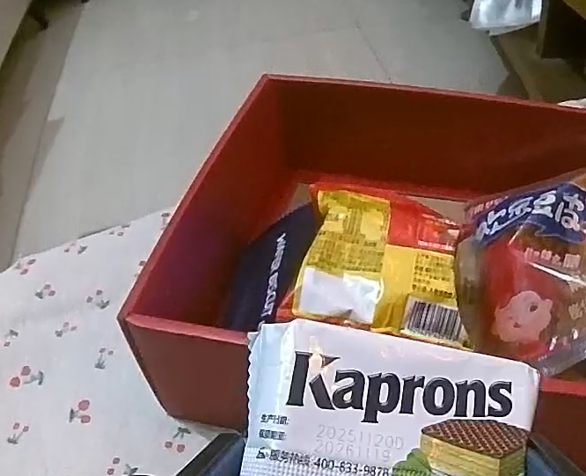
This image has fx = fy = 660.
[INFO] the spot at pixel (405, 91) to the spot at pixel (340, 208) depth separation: 8.2 centimetres.
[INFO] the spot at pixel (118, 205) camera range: 89.5 centimetres.
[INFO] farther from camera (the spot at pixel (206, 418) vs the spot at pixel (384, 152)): The spot at pixel (384, 152).
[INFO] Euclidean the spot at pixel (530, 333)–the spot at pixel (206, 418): 14.9 centimetres.
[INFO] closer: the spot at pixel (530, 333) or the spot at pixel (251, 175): The spot at pixel (530, 333).
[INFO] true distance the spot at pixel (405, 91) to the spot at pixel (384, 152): 4.4 centimetres.
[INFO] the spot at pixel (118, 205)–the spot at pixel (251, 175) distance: 58.1 centimetres.
